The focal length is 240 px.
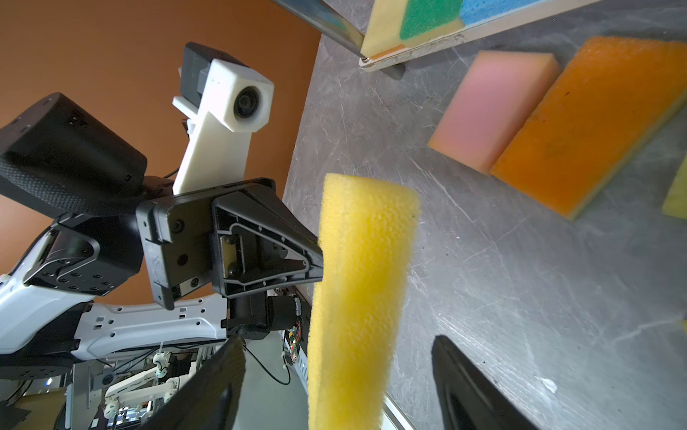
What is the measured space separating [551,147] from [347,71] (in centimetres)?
42.9

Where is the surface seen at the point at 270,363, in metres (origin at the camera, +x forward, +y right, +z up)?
(0.590, -0.175, -0.332)

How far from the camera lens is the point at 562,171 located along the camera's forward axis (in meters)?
0.191

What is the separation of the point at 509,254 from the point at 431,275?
84 mm

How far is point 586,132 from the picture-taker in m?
0.182

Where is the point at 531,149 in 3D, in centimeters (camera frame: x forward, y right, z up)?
(20.8, 15.8, 5.2)

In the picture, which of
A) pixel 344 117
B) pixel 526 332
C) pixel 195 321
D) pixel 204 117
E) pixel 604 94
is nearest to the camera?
pixel 204 117

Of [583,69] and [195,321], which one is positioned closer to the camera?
[583,69]

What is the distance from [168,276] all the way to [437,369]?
149 mm

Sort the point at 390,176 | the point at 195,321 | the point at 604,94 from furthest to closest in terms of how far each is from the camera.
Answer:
the point at 195,321 > the point at 390,176 > the point at 604,94

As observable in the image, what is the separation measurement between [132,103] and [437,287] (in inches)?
28.19

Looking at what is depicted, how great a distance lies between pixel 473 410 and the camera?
6.9 cm

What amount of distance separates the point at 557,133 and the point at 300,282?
0.735 feet

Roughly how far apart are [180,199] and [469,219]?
260 mm

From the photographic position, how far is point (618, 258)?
0.578 feet

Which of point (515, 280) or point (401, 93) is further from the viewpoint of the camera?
point (401, 93)

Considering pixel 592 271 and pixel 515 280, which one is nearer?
pixel 592 271

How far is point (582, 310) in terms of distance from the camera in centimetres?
18.7

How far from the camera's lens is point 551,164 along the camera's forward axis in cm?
19.6

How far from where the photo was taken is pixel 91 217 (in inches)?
7.39

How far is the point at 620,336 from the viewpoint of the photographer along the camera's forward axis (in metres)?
0.171

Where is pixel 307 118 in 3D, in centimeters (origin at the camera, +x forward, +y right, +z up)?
(65.7, -10.0, 24.8)

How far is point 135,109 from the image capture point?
0.544 m
